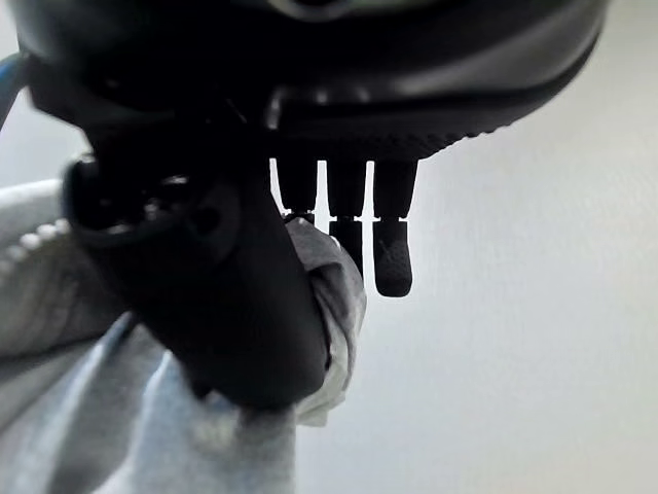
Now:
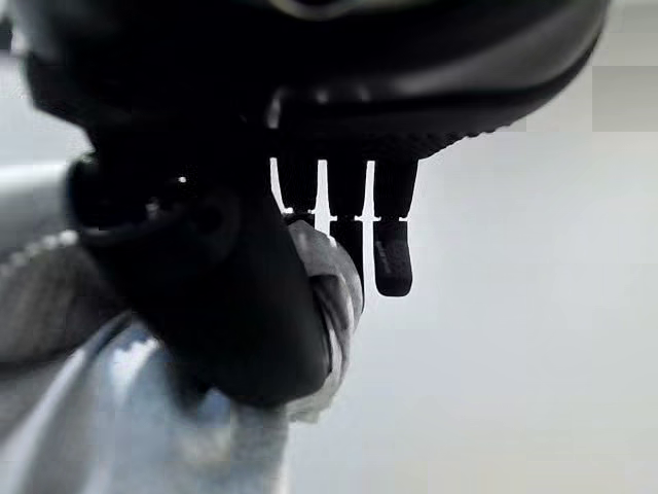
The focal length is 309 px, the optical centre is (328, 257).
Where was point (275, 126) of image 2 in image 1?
on the gripper
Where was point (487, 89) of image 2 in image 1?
on the gripper
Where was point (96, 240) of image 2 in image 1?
on the gripper
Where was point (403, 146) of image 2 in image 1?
on the gripper
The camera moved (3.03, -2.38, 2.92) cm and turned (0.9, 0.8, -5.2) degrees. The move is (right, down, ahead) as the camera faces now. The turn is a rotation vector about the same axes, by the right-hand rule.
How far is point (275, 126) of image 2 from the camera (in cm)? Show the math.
In image 1: it moves with the camera, so can't triangulate
Estimated depth ≈ 5.0 cm
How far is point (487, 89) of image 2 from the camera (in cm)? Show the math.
In image 1: it moves with the camera, so can't triangulate
Estimated depth ≈ 5.0 cm
